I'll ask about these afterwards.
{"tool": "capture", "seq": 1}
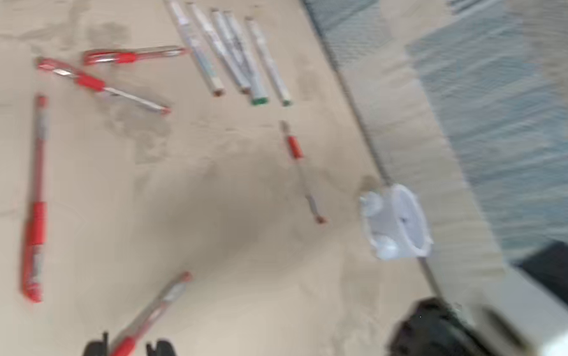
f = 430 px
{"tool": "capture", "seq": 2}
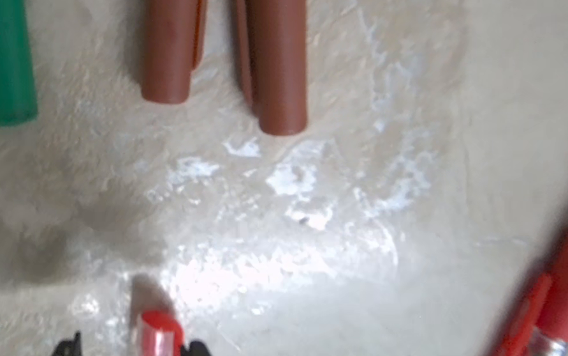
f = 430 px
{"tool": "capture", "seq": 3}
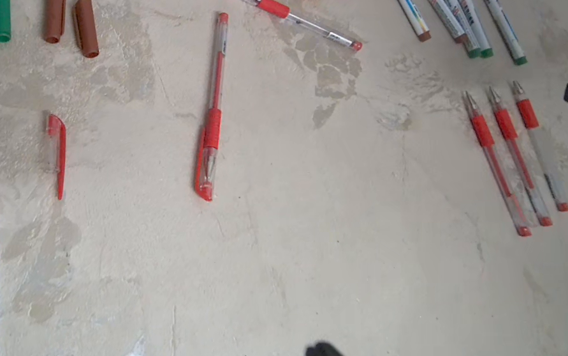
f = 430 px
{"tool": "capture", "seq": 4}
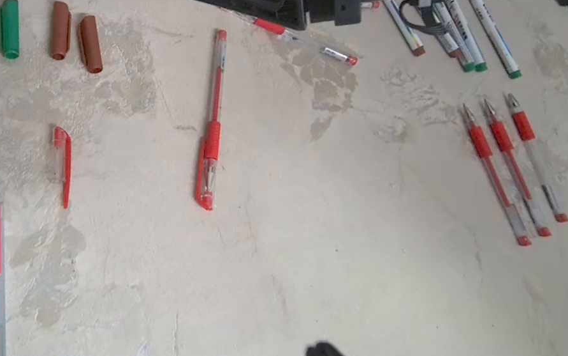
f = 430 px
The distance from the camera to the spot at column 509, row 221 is 51.8 centimetres.
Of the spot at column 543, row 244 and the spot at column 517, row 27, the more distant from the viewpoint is the spot at column 517, row 27.
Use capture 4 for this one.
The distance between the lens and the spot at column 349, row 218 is 39.8 centimetres.
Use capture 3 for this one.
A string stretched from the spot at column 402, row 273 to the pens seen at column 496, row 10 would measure 34.8 centimetres.
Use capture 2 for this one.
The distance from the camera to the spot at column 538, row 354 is 16.3 centimetres.
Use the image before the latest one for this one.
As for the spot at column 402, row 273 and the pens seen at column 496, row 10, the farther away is the pens seen at column 496, row 10.
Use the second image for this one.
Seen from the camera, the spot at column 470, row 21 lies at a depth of 12.1 centimetres.
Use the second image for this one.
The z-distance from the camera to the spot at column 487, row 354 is 16.3 centimetres.
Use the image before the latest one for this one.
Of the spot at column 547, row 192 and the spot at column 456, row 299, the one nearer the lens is the spot at column 456, row 299.
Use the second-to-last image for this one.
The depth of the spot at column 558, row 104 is 61.8 centimetres.
